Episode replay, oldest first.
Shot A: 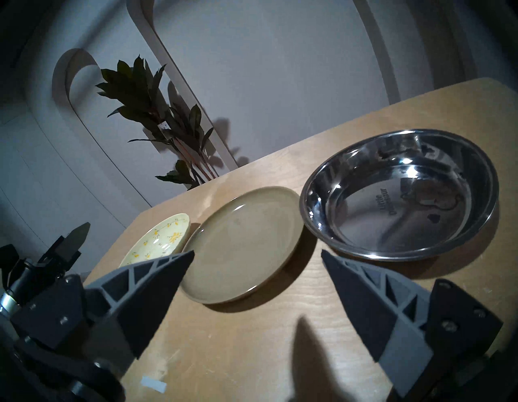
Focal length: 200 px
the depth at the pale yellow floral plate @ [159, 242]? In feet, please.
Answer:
about 1.4 feet
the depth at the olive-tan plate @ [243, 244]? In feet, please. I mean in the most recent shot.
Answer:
about 0.9 feet
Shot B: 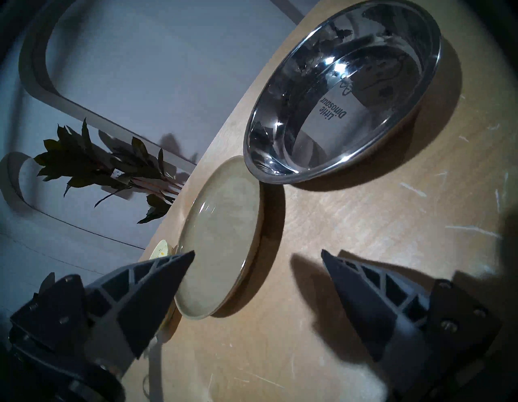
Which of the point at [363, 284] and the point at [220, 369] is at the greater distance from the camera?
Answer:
the point at [220, 369]
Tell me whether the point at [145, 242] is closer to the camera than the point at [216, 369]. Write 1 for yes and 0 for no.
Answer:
0
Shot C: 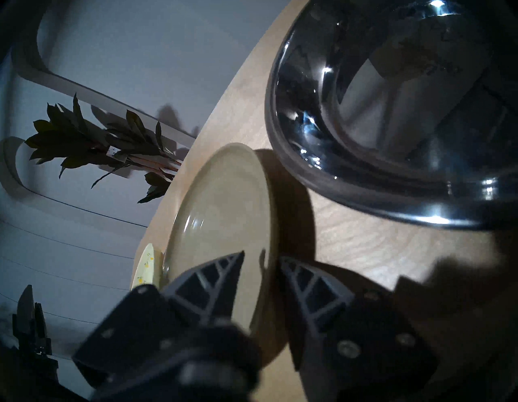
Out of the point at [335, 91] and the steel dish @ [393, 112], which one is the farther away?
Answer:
the point at [335, 91]
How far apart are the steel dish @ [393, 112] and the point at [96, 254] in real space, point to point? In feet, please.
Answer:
about 9.3 feet
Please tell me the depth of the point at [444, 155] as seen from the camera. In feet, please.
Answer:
about 0.2 feet
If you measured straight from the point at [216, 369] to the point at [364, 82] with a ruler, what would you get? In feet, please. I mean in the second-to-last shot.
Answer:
about 1.0 feet
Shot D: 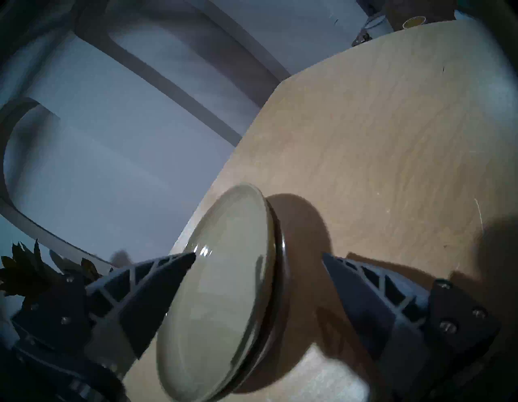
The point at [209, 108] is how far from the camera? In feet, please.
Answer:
about 5.0 feet
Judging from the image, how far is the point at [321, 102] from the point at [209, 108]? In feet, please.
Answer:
about 4.8 feet
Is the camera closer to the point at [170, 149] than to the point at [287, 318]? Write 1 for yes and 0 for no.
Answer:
0
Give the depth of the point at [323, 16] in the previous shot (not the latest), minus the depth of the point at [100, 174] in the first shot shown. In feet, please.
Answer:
-6.0 feet
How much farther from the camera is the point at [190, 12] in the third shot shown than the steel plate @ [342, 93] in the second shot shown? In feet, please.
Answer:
2.6 feet
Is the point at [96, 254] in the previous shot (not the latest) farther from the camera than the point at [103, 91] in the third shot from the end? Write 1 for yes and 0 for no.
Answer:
1
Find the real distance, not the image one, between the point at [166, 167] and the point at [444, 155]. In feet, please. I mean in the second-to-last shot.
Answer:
about 5.0 feet
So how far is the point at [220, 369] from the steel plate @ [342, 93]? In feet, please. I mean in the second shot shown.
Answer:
about 0.9 feet
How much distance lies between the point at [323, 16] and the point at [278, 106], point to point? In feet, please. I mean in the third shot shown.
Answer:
about 0.3 feet
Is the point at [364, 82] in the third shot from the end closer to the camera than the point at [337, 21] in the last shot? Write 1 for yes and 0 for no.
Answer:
1
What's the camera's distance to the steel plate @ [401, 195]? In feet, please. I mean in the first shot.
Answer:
about 0.7 feet
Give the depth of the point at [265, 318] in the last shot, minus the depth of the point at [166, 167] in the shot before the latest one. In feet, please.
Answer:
-4.2 feet
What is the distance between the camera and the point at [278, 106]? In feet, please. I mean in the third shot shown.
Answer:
about 0.4 feet
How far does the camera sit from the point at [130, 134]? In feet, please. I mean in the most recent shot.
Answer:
about 3.8 feet
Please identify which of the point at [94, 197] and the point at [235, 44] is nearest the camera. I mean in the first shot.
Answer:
the point at [235, 44]
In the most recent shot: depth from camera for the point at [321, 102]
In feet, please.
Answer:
about 0.9 feet
